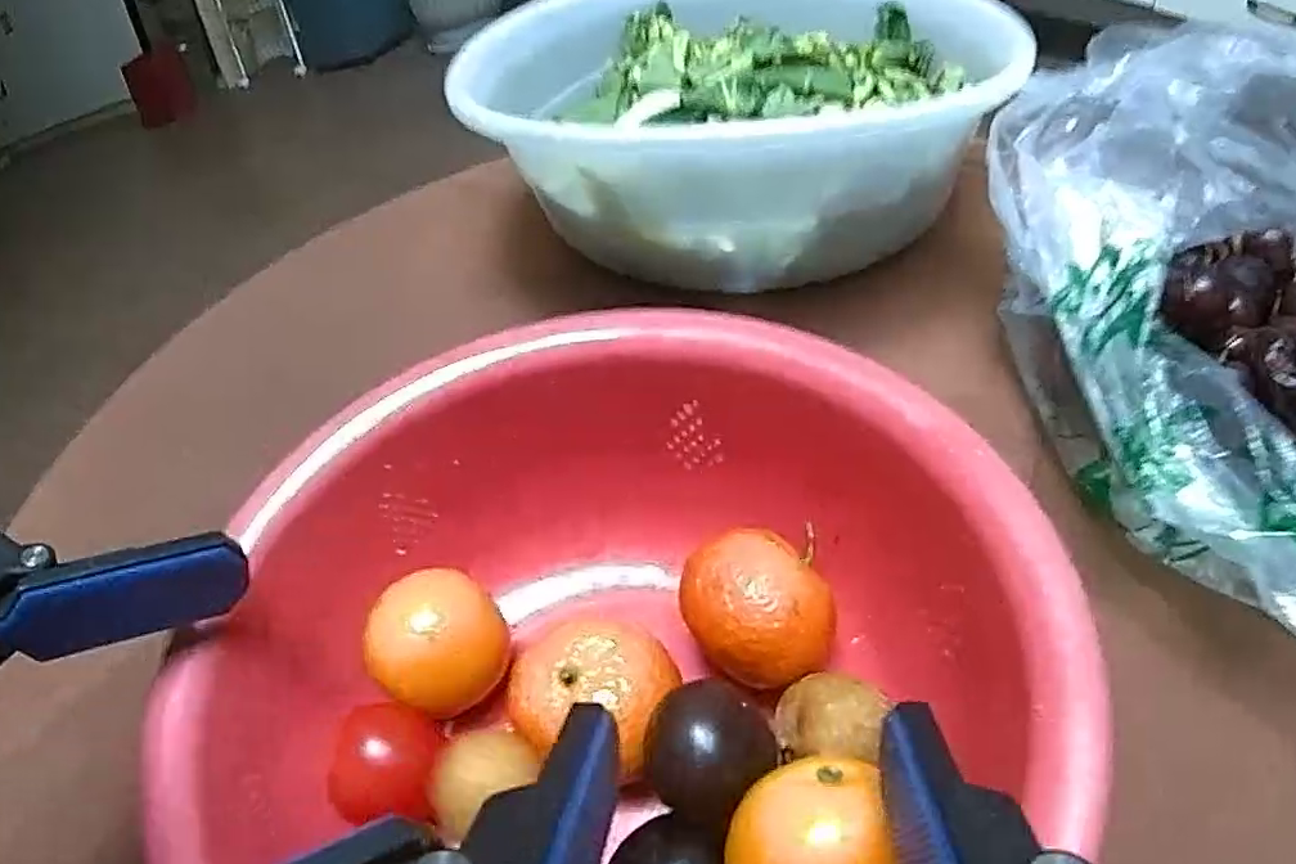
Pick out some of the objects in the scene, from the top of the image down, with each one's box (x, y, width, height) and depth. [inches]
- green leafy vegetable: [557, 3, 407, 123]; 11.8 in
- dark purple plum: [1239, 226, 56, 57]; 10.6 in
- brown round fruit: [773, 672, 118, 92]; 6.4 in

